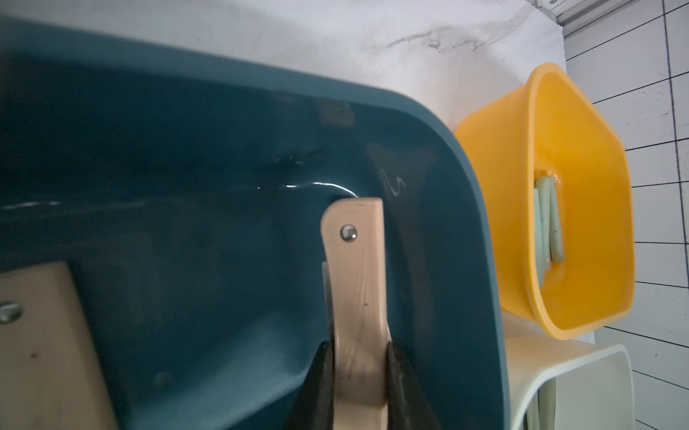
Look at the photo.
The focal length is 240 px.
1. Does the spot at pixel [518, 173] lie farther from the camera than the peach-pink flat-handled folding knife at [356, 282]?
yes
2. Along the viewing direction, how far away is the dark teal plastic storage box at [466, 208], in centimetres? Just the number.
10.0
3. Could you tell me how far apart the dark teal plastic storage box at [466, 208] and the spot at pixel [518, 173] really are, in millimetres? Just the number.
59
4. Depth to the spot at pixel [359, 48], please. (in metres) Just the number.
0.152
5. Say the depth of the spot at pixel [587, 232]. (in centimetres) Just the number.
28.3
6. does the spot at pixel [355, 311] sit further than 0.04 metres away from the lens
yes
